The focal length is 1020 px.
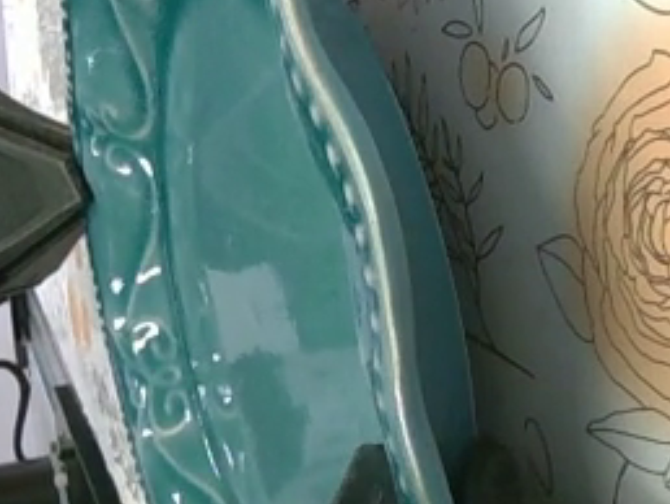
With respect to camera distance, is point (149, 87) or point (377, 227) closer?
point (377, 227)

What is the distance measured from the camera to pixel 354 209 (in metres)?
0.124

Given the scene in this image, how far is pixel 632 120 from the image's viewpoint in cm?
11.4

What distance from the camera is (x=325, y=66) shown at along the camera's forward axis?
12.9cm

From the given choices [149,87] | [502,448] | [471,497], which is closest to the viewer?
[471,497]

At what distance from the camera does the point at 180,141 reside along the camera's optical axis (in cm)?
24.8

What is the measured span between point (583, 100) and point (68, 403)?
567mm

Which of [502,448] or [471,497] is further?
[502,448]

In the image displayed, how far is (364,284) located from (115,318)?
6.69 inches

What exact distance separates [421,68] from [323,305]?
0.061m

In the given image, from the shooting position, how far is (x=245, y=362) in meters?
0.245

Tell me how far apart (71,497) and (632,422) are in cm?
51.8

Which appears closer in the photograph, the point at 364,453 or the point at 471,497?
the point at 471,497

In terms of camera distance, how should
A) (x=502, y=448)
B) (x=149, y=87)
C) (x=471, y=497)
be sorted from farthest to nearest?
(x=149, y=87), (x=502, y=448), (x=471, y=497)

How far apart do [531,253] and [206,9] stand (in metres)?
0.108

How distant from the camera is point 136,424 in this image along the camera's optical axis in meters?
0.279

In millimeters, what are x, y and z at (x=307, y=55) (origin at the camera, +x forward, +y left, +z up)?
(129, 3, 24)

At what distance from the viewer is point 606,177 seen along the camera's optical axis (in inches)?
4.71

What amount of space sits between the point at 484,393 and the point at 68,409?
20.78 inches

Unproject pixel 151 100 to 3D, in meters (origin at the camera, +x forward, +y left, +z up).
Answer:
(0.250, 0.042, 0.035)

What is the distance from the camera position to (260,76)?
208mm

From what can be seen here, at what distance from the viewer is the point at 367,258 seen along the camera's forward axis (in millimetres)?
122

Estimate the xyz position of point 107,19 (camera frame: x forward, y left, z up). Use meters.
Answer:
(0.243, 0.051, 0.052)
